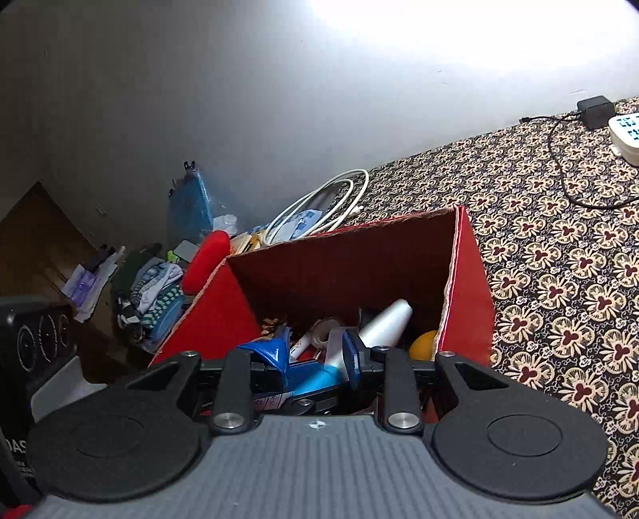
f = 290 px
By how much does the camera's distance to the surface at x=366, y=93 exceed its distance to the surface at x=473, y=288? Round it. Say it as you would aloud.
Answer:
Thirty-four centimetres
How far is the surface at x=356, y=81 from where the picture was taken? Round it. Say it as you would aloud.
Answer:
Fifty centimetres
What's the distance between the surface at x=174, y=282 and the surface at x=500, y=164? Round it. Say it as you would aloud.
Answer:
Eighty-three centimetres
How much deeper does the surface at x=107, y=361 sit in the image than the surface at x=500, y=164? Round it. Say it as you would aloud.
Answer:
Sixty-seven centimetres
